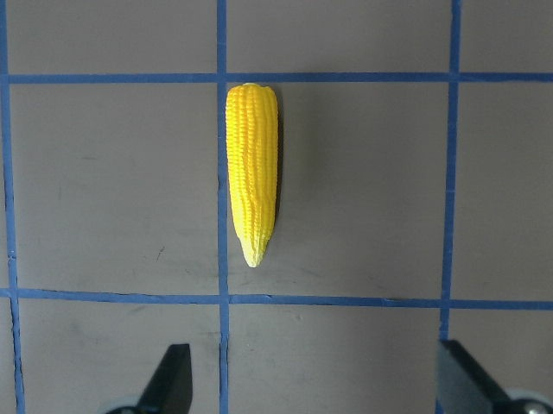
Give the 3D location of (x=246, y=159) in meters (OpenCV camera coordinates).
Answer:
(-0.032, -0.045, 0.384)

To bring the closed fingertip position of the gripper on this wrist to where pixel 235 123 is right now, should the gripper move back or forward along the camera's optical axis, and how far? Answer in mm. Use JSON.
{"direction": "forward", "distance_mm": 222}

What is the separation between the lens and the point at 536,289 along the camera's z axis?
1.394 ft

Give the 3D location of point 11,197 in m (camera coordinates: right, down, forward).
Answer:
(-0.299, -0.010, 0.443)

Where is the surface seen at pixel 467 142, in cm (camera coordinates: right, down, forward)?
(19.4, -6.6, 41.4)

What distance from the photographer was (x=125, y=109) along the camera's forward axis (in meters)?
0.428

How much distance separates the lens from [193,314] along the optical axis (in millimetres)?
445

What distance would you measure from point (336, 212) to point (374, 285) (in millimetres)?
89

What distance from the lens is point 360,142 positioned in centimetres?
42.0

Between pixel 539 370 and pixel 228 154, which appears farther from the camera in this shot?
pixel 539 370

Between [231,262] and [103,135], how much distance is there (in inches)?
7.68

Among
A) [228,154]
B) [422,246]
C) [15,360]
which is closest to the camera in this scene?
[228,154]

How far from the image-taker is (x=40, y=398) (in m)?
0.463

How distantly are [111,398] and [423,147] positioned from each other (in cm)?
44.7

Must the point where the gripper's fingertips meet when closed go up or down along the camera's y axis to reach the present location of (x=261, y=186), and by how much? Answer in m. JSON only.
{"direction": "up", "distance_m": 0.078}

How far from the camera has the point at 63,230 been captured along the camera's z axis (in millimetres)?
443

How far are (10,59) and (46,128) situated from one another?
83 millimetres

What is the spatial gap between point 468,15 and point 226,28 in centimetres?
24.7

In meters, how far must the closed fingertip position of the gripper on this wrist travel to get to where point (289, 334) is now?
0.294

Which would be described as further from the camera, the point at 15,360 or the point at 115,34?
the point at 15,360

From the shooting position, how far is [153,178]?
434 mm

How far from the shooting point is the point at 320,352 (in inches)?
17.40

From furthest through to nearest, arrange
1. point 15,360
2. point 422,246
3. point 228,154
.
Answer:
point 15,360 > point 422,246 > point 228,154

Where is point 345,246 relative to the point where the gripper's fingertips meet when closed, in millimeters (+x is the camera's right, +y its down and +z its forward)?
(58, -15, 270)

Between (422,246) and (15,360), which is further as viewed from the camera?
(15,360)

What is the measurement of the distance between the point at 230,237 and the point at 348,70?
0.711 ft

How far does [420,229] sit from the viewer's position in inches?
16.73
